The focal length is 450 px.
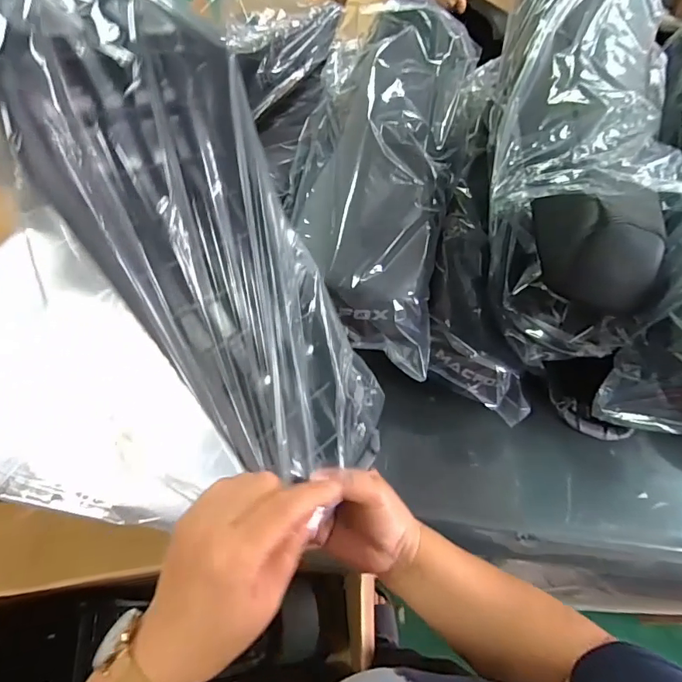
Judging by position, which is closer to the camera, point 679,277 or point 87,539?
point 679,277

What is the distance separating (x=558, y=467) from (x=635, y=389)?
326 millimetres

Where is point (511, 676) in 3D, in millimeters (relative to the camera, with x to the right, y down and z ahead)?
(127, 251, 365)

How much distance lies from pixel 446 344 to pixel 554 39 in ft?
1.328

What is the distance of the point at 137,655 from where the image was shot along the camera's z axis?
0.268 meters

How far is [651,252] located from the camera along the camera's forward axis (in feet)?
1.485

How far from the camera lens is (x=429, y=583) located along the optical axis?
1.277ft

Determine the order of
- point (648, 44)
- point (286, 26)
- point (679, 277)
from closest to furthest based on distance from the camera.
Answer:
point (679, 277), point (648, 44), point (286, 26)

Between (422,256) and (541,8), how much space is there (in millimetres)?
403

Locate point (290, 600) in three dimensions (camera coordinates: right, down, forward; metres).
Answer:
(-0.116, 0.576, 1.059)

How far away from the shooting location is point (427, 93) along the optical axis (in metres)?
0.601

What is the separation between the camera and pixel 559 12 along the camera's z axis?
560 millimetres

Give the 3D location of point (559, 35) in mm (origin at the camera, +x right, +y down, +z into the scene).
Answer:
(275, -386, 547)

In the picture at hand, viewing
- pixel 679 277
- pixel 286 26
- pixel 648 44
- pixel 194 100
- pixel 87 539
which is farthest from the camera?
pixel 87 539

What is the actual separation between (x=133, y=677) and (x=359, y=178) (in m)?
0.481

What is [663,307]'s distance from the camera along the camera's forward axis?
1.633 feet

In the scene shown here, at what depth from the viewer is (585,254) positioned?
0.455m

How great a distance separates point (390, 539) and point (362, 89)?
555 mm

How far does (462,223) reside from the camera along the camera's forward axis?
2.144 ft

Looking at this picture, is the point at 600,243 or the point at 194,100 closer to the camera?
the point at 194,100

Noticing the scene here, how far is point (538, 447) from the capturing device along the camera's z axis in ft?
2.582

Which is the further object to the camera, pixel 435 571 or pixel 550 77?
pixel 550 77

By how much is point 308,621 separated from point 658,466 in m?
0.793
